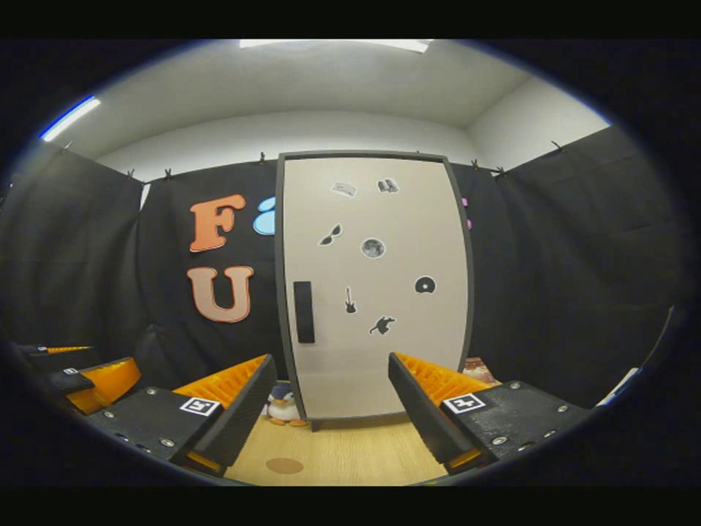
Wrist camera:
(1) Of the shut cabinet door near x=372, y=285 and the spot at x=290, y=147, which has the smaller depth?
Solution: the shut cabinet door near x=372, y=285
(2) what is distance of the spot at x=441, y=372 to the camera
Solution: about 110 mm
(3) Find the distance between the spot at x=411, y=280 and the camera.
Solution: about 457 mm
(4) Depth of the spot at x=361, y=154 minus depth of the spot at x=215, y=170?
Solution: about -508 mm
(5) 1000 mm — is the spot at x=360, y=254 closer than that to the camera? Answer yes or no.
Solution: yes
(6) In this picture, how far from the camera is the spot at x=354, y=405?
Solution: about 460 mm
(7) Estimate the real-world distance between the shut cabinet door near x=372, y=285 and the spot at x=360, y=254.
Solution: about 72 mm
